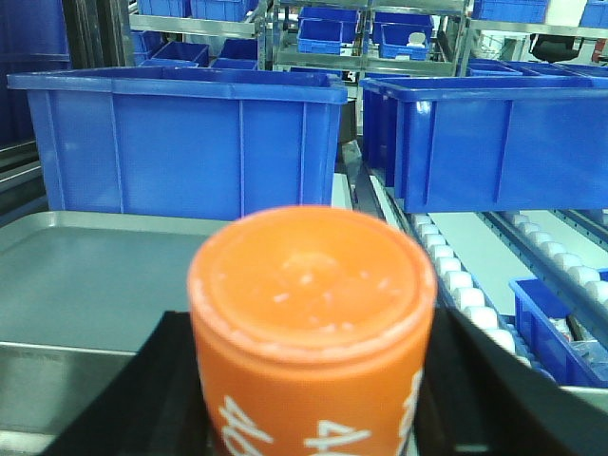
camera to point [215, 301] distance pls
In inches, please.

3.1 inches

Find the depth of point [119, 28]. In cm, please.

92.9 centimeters

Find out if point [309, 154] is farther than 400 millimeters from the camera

yes

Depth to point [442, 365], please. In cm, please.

9.1 centimeters

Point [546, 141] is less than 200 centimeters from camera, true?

yes

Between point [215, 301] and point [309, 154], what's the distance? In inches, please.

17.4 inches

